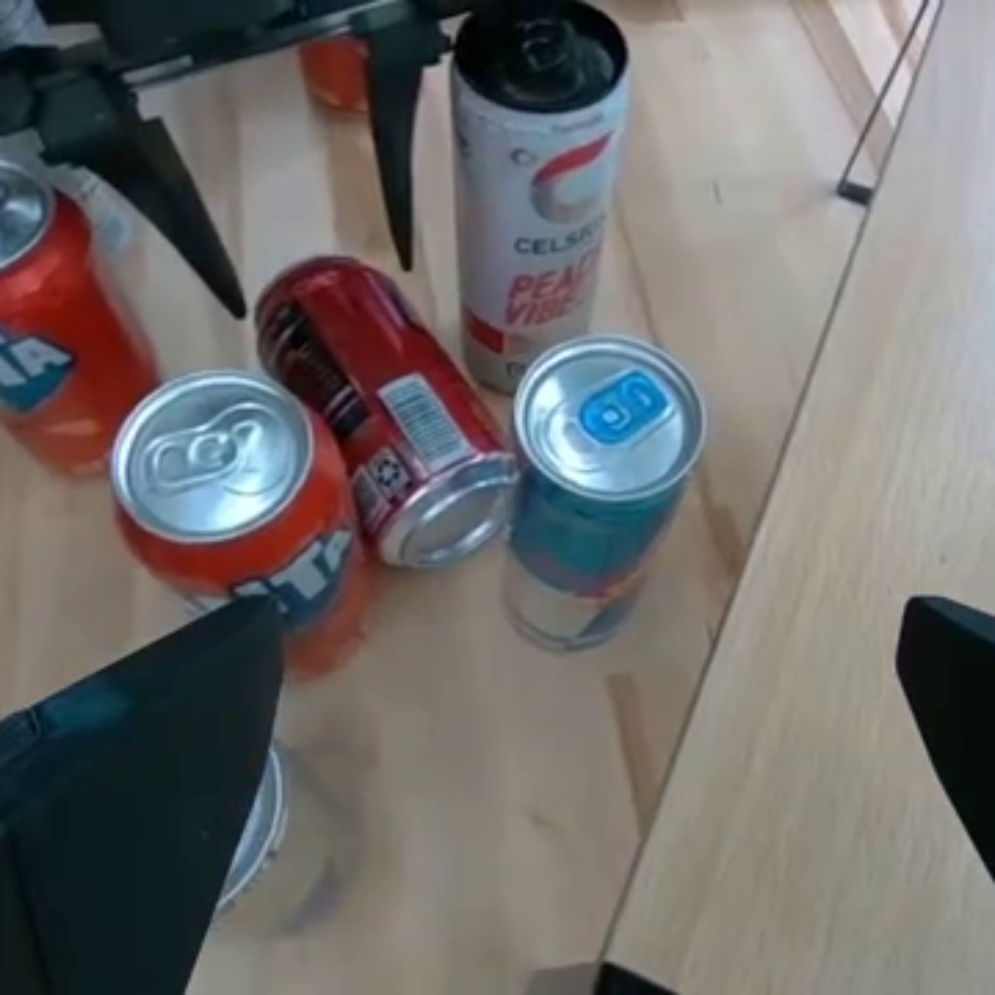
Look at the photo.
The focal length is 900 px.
To grab the blue-topped can seen at [601, 485] from the side while staying clear of the fallen red can seen at [385, 415], approach from its right or left side, camera's view?
right
Suppose a tracker confused the two and placed the fallen red can seen at [385, 415] at the white can seen at [540, 192]'s location. In the image, is its error toward the left or right?
right
